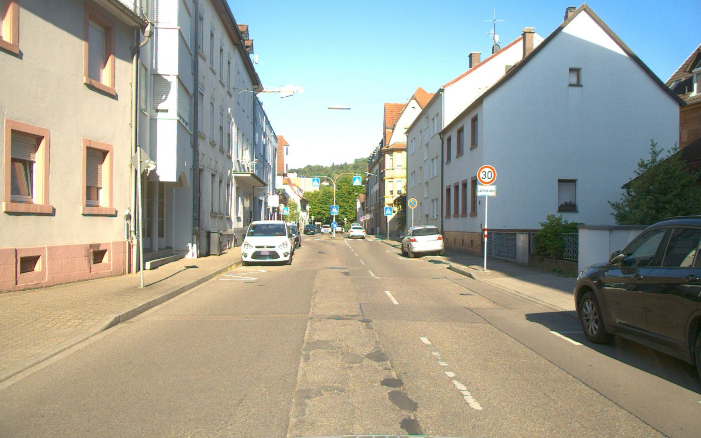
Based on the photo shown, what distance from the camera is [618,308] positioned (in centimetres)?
726

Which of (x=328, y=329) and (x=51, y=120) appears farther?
(x=51, y=120)

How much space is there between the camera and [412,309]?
34.5 feet

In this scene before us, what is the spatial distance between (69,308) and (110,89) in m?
7.47

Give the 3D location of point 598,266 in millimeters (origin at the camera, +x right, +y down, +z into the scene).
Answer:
(3288, 606, 7840)

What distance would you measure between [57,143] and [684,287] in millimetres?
12448

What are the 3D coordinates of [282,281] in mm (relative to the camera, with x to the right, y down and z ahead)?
(-1806, 1576, 15694)

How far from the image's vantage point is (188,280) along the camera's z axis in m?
14.7

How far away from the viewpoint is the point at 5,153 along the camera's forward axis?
1158 centimetres

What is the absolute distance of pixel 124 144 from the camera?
16138 millimetres

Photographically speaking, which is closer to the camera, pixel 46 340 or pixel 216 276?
pixel 46 340

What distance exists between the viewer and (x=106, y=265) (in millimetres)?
15093

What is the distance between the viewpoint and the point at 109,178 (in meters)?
15.4

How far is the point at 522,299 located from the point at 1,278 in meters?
10.4

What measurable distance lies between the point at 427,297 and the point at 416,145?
124 ft

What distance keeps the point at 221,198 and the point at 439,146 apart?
15498mm

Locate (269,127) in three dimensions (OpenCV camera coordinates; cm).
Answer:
(-781, -848, 5760)

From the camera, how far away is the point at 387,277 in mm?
17363

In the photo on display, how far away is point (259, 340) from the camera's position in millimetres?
7631

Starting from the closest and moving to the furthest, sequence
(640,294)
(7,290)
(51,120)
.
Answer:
(640,294), (7,290), (51,120)

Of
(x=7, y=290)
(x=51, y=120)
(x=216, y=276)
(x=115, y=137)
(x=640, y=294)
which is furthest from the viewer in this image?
(x=216, y=276)

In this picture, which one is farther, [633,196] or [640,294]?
[633,196]

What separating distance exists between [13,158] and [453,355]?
32.4ft
